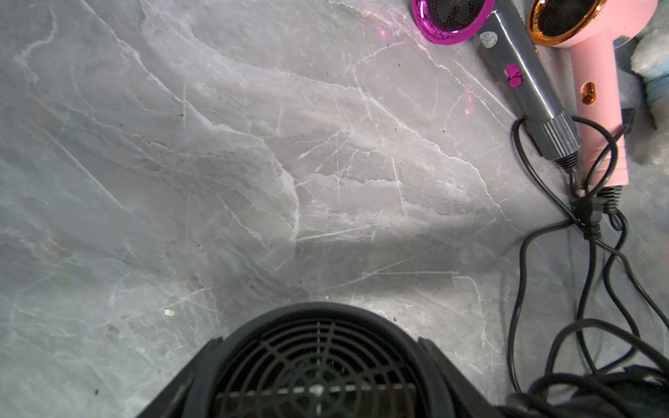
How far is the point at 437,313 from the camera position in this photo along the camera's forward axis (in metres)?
0.225

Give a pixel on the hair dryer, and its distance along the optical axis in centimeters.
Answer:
(538, 96), 26.9 centimeters

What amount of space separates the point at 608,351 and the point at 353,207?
34.2cm

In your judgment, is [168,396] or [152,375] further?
[152,375]

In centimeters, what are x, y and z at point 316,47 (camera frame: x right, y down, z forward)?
(-1.6, -13.3, 22.1)

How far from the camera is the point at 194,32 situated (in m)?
0.186

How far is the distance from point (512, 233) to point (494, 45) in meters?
0.182

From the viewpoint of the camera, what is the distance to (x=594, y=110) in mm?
299

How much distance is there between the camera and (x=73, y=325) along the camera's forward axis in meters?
0.139

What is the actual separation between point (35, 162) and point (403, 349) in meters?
0.220

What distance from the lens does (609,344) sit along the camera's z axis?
297 mm

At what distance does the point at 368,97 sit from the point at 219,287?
0.631 feet

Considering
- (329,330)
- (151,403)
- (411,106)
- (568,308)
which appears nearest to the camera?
(151,403)

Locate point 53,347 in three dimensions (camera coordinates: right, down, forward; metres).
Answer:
(-0.158, 0.073, 0.135)

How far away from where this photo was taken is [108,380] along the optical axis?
0.462 feet

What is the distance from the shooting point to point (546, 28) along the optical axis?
0.312 meters

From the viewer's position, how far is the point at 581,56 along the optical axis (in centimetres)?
30.5

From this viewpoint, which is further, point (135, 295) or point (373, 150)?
point (373, 150)
